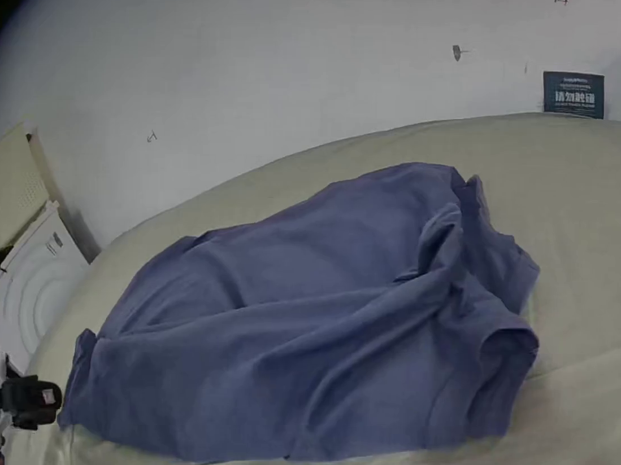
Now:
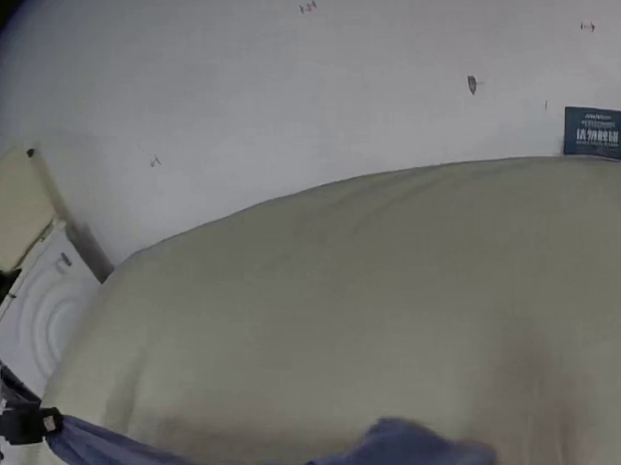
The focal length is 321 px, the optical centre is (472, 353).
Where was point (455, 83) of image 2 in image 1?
[441, 52]
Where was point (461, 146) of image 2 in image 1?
[447, 108]
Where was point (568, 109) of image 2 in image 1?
[546, 73]
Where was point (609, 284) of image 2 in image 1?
[595, 179]
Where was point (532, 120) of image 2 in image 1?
[513, 83]
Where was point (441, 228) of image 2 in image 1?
[431, 155]
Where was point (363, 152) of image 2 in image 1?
[354, 116]
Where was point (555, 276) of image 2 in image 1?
[542, 174]
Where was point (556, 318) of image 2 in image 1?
[547, 196]
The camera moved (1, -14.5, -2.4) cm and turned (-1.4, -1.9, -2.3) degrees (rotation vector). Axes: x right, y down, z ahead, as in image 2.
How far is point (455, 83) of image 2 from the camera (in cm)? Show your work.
In image 1: (441, 52)
Lens distortion: too large to triangulate
Depth: about 56.2 cm
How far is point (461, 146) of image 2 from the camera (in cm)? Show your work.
In image 1: (447, 108)
Lens distortion: too large to triangulate
Depth: about 68.9 cm
